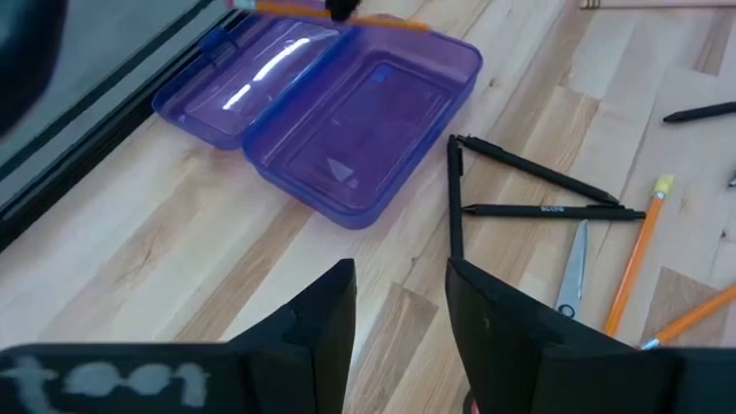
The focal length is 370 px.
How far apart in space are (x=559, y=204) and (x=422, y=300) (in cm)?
14.4

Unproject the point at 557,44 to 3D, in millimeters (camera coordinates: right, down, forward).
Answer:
(204, -182, 403)

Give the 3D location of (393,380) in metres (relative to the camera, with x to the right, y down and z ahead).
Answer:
(0.016, 0.118, 0.259)

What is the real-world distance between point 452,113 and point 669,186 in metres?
0.194

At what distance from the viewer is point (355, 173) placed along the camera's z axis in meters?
0.340

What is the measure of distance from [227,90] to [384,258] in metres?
0.257

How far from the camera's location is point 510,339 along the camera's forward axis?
70 mm

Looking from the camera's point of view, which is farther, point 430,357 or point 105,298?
point 105,298

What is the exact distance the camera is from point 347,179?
1.104 feet

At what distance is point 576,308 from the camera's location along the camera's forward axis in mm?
269

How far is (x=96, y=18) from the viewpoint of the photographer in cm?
191.5

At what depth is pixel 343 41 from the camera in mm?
389

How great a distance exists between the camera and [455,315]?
0.097 m

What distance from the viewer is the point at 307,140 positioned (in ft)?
1.181

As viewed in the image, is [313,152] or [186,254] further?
[313,152]

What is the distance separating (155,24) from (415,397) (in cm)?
222.6

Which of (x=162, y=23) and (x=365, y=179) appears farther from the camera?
(x=162, y=23)

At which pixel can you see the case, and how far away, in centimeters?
[334,109], 37.7 centimeters
